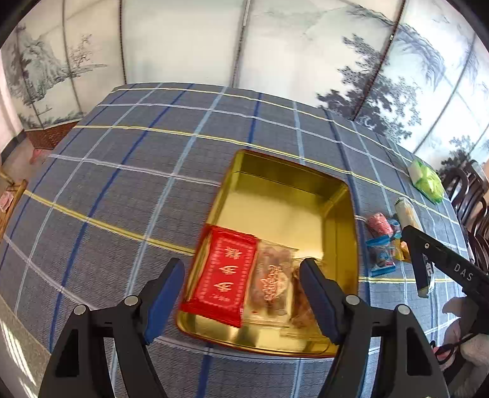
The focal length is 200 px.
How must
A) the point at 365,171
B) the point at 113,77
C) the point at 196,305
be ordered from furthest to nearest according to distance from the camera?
the point at 113,77, the point at 365,171, the point at 196,305

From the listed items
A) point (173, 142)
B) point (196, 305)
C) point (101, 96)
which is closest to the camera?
point (196, 305)

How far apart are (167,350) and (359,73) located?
2.852 ft

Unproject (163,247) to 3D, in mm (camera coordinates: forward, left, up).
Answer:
(215, 98, -58)

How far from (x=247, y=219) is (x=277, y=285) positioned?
0.098m

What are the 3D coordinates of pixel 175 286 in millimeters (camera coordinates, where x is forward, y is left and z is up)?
(89, 36, -45)

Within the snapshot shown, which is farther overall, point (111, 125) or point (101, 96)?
point (101, 96)

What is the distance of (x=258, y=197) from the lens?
0.926 ft

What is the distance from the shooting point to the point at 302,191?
0.303 m

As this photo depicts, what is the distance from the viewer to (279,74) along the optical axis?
59.8cm

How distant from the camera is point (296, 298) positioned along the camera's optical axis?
18.7 cm

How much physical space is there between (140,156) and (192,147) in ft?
0.310

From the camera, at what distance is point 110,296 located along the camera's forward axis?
0.165 meters

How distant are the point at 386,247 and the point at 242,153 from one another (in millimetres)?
262

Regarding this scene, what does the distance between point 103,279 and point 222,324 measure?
0.152m

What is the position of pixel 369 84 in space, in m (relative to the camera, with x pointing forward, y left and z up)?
(0.522, -0.463, 0.436)

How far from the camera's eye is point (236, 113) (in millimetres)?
419

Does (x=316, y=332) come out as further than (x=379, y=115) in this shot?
No

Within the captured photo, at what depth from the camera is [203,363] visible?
0.144 metres

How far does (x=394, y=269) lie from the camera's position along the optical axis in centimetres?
21.6

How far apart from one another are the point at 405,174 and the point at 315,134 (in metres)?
0.317

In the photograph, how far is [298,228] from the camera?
0.860ft

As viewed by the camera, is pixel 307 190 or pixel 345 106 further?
pixel 345 106
